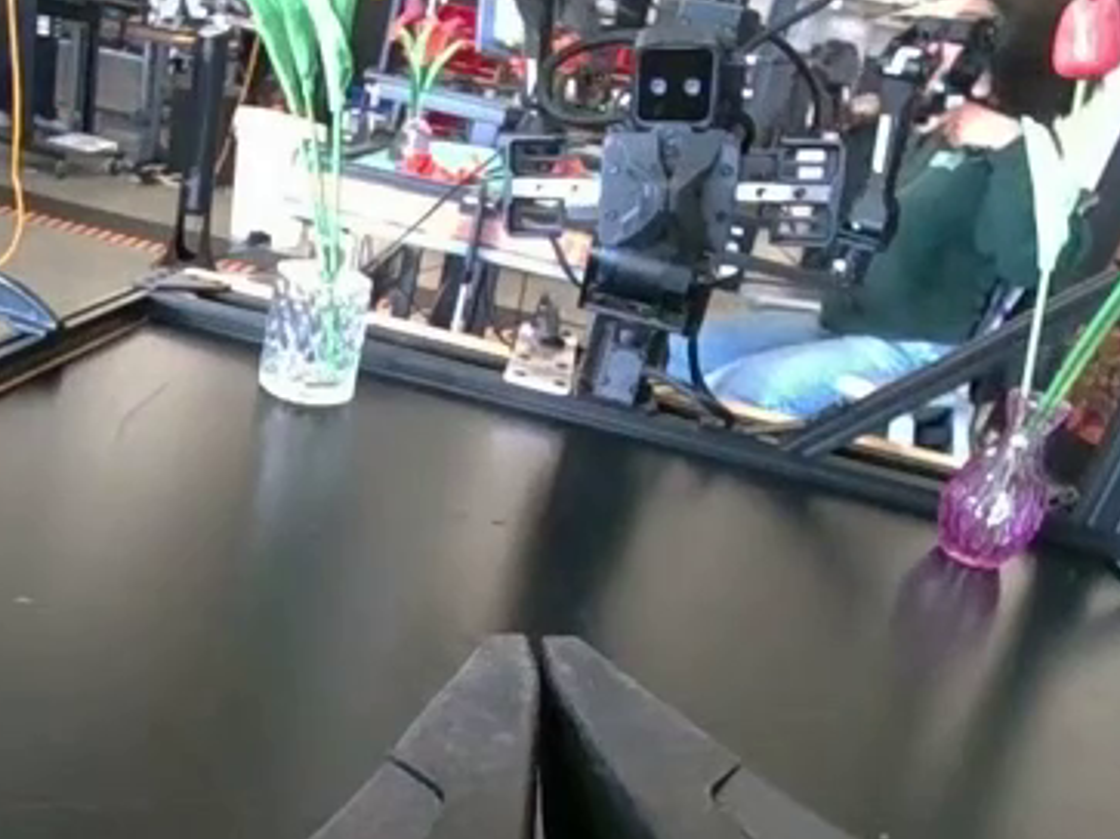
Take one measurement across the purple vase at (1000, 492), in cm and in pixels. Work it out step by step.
True size ≈ 9.8 cm
Edge pixels: (966, 562), (1037, 418)
Apparent size = √((1037 - 966)² + (562 - 418)²) = 161 px
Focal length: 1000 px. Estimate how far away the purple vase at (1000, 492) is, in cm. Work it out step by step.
Distance from the camera = focal length × true size / apparent size = 1000 × 9.8 / 161 = 60.9 cm
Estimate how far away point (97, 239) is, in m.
4.360
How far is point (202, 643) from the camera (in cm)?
39.0
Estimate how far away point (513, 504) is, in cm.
57.5
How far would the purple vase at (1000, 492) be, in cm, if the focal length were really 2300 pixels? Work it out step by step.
Distance from the camera = focal length × true size / apparent size = 2300 × 9.8 / 161 = 140.0 cm
